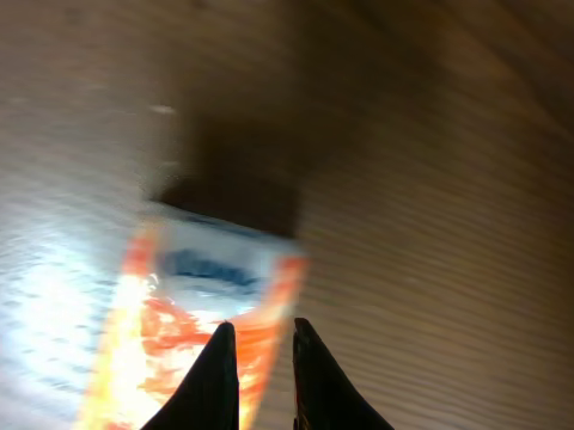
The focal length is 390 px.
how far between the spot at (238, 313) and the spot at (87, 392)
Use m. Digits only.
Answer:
0.080
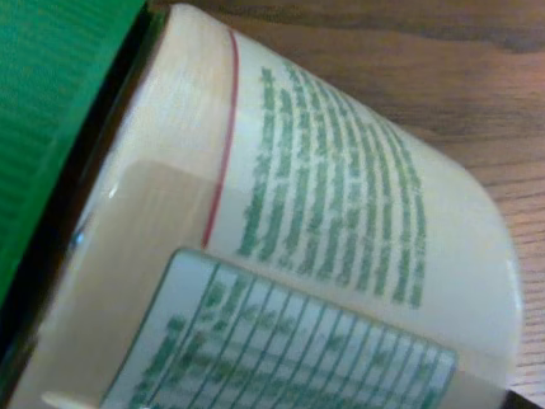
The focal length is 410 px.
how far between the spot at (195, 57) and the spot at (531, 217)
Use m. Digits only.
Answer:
0.115
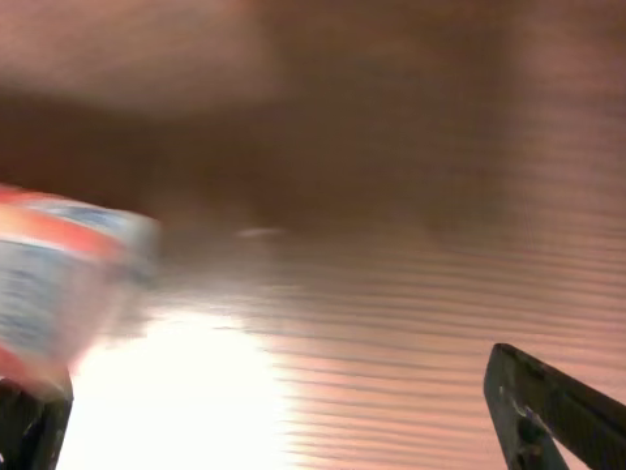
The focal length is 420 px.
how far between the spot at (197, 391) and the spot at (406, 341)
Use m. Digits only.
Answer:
0.068
